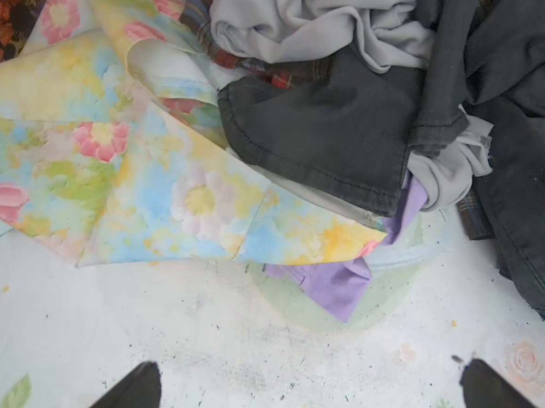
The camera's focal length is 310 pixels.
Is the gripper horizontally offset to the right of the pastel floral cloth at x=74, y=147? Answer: Yes
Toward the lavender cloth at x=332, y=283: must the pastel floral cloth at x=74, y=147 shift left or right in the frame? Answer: Right
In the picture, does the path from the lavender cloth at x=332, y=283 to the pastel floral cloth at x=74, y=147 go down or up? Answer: Up
